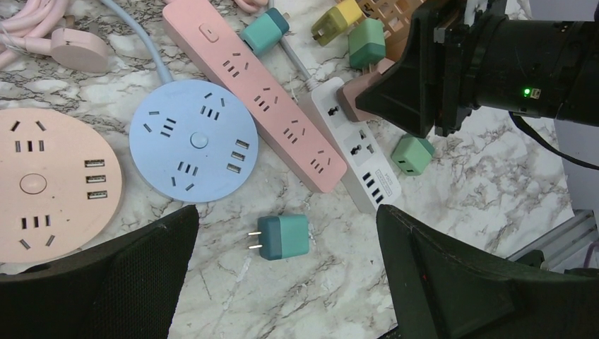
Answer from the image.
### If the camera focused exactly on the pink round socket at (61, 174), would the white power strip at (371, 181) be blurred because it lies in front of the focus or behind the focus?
behind the focus

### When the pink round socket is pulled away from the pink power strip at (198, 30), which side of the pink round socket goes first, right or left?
left

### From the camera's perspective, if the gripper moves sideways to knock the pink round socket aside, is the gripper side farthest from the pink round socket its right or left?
right

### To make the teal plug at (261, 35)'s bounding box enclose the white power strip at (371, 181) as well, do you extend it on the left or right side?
right

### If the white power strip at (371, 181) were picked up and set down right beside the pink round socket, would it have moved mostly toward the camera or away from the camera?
toward the camera

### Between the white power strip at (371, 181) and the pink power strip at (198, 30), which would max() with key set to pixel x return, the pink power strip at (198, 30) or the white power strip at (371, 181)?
the white power strip

